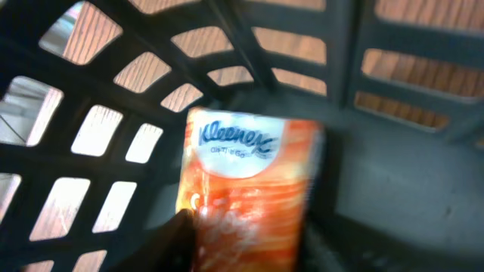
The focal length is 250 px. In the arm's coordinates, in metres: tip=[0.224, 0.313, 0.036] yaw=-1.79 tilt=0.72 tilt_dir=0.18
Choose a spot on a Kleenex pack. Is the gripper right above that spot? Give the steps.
Kleenex pack: at (246, 197)
Where the gripper would land: (241, 223)
Error right in the picture ≈ 0.007 m
Error up in the picture ≈ 0.011 m
Picture right, in the arm's axes = (cos(yaw), sin(yaw)) = (cos(-1.79), sin(-1.79)) = (-0.217, -0.976)
Picture up, in the arm's axes = (-sin(yaw), cos(yaw)) = (0.976, -0.217)
Move = error right × picture right + error up × picture up = 0.007 × (-0.217, -0.976) + 0.011 × (0.976, -0.217) = (0.009, -0.009) m
Goal = tip + move = (0.224, 0.313) + (0.009, -0.009) = (0.233, 0.304) m
Length of the move = √(0.009² + (-0.009)²) = 0.013 m
Lined up (within 0.02 m)? 0.013 < 0.02, so yes
